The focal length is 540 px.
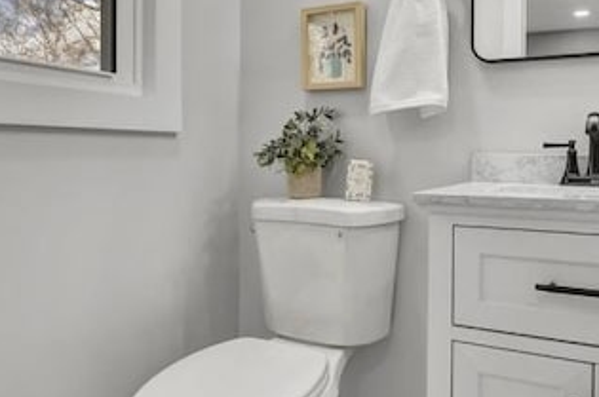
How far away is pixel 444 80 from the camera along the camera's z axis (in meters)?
1.46

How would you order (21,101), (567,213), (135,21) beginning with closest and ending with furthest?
1. (567,213)
2. (21,101)
3. (135,21)

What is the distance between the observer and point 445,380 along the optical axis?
1.11 m

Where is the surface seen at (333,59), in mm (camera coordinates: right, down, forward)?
(118, -447, 1722)

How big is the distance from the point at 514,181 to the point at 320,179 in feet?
1.96

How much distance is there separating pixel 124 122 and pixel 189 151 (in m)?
0.27

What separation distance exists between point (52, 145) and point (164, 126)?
0.33 meters

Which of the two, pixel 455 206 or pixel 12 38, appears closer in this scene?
pixel 455 206

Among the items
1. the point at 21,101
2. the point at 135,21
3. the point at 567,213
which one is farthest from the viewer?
the point at 135,21

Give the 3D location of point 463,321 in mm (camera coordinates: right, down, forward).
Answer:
(341, 254, 1090)

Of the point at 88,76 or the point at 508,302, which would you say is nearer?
the point at 508,302

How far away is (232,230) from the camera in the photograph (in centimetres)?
196

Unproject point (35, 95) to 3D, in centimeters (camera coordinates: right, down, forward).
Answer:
(-58, -24, 132)

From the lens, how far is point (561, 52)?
135 centimetres

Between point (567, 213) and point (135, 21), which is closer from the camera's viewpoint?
point (567, 213)

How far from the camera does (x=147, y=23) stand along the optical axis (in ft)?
5.29

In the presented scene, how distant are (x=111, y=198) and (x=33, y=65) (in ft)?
1.23

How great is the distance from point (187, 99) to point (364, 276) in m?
0.77

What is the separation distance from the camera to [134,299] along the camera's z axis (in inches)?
63.4

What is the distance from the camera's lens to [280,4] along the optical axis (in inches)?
72.6

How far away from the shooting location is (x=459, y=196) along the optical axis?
106 cm

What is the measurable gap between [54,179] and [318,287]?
70 centimetres

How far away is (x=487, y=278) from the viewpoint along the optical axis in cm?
106
